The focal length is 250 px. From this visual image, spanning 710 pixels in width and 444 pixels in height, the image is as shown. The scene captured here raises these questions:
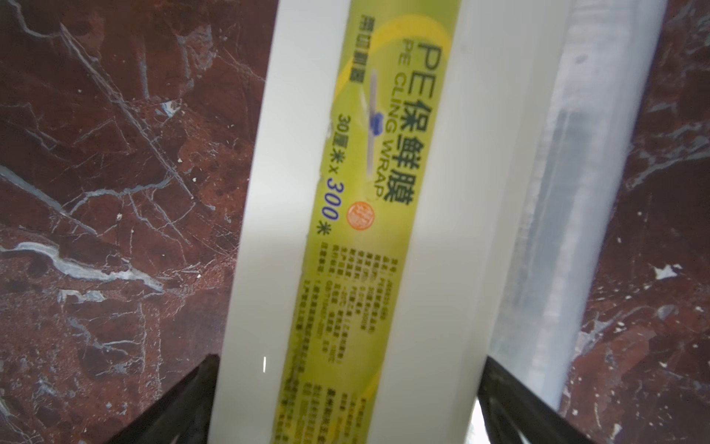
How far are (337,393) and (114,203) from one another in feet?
0.646

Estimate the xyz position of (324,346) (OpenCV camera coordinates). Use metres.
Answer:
(-0.007, 0.035, 0.075)

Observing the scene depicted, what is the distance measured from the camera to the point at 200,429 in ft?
0.266

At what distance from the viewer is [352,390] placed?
76 millimetres

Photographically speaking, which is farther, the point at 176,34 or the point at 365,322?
the point at 176,34

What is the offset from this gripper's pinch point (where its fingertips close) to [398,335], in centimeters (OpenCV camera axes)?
(1.5, -1.9, -2.0)

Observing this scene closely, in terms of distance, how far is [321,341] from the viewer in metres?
0.075

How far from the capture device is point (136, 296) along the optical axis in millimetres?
177

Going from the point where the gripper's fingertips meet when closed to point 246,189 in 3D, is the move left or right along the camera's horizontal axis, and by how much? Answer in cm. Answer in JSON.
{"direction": "left", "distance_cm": 6.8}

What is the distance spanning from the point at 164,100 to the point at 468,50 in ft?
0.614

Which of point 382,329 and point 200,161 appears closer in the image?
point 382,329

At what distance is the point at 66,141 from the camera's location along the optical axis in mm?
173

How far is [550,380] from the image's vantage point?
0.162 metres

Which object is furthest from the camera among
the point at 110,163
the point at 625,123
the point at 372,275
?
the point at 110,163

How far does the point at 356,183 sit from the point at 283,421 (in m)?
0.071

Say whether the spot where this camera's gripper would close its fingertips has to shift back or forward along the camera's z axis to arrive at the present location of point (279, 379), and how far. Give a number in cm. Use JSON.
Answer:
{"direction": "back", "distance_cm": 1.9}

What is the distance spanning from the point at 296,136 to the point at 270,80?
17 mm

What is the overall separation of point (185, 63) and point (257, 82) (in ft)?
0.166

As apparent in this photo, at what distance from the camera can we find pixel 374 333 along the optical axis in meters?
0.075

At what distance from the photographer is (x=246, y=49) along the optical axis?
0.162 meters

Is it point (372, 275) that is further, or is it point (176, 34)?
point (176, 34)

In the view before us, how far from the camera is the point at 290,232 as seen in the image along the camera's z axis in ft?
0.243

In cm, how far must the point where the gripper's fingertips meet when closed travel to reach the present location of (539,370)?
14.6

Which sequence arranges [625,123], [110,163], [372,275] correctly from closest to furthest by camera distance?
[372,275], [625,123], [110,163]

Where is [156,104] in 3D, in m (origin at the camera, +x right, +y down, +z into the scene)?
(-0.128, -0.074, 0.168)

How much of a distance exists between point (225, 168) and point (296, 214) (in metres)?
0.119

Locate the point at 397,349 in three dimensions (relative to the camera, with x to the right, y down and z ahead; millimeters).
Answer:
(15, 36, 76)
